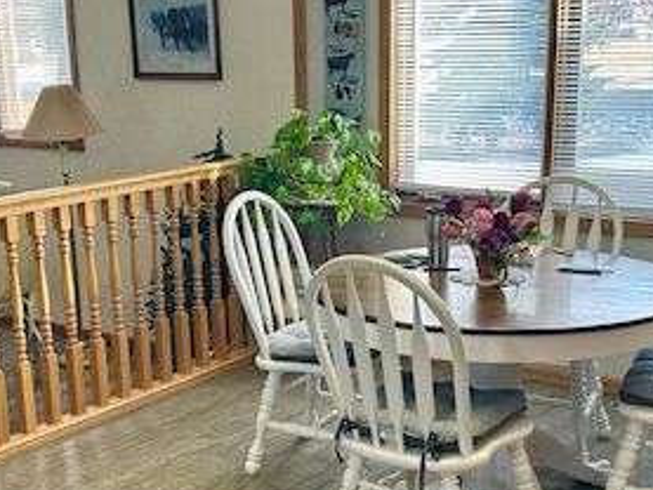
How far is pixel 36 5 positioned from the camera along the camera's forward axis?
621 cm

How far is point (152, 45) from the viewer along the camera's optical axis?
18.8 ft

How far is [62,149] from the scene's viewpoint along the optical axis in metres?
5.43

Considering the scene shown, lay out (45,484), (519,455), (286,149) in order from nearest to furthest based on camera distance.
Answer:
(519,455) < (45,484) < (286,149)

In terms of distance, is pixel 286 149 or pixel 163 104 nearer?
pixel 286 149

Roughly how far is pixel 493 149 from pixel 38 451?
228cm

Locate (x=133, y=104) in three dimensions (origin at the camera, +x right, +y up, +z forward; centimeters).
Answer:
(-102, 73, 589)

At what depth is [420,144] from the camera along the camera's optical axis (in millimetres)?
5047

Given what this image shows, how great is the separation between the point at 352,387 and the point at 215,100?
2966 mm

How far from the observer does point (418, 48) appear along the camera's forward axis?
4.96 metres

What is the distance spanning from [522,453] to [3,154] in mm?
4357

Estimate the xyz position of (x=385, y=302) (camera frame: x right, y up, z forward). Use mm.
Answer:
(144, -143, 2732)

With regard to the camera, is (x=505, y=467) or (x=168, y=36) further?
(x=168, y=36)

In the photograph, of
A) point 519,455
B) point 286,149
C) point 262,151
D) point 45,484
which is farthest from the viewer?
point 262,151

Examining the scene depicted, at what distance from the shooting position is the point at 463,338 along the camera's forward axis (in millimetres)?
2759

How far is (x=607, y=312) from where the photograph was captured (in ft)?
9.70

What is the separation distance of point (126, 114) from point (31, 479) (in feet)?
8.86

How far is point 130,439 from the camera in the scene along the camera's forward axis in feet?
13.3

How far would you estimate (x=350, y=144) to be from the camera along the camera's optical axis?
4697 millimetres

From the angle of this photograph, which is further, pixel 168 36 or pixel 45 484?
pixel 168 36

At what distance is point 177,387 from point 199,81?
1718 millimetres

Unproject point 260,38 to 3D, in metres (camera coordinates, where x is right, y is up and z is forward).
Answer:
(-0.31, 0.97, 5.35)

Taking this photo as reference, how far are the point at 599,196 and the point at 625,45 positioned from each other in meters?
0.83
